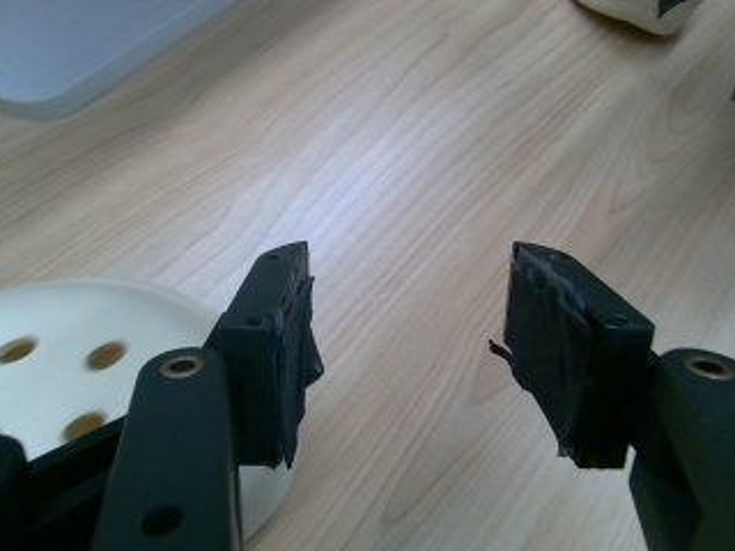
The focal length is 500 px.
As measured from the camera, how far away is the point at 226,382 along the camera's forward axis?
69 mm

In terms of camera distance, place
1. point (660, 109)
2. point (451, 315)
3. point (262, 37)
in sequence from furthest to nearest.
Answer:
point (660, 109)
point (262, 37)
point (451, 315)

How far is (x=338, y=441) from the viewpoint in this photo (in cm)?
18.7

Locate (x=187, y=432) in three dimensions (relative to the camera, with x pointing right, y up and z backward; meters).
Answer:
(-0.022, -0.019, -0.059)

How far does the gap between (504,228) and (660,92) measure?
0.490 ft

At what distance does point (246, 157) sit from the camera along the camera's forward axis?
21.9 centimetres

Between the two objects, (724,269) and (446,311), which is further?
(724,269)

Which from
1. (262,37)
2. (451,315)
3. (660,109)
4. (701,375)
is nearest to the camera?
(701,375)

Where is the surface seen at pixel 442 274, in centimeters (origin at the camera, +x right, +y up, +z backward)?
(3.3, 0.1, -22.1)

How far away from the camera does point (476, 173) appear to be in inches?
9.60

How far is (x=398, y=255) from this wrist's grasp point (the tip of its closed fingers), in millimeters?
108

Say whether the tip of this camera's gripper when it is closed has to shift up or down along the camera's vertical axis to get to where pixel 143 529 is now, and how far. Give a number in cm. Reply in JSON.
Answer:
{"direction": "down", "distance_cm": 2.3}

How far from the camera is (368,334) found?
0.669 ft

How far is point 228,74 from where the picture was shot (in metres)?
0.23

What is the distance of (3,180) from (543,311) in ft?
0.68

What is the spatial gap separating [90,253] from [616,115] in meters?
0.27

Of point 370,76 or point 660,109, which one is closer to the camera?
point 370,76

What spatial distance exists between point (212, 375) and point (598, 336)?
0.06 meters

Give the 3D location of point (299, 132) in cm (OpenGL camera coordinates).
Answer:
(-3.1, 6.6, -22.9)

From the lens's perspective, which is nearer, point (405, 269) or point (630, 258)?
point (405, 269)

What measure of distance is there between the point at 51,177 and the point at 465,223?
17.6cm

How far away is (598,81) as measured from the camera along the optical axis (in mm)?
285

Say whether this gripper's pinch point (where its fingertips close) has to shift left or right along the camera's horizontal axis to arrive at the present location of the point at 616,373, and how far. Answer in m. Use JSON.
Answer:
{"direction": "right", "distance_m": 0.029}

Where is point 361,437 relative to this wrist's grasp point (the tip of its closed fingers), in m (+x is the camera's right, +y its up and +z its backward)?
(-0.011, -0.060, -0.078)

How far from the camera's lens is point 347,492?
18.2 centimetres

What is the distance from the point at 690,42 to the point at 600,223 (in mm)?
165

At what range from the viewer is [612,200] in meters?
0.26
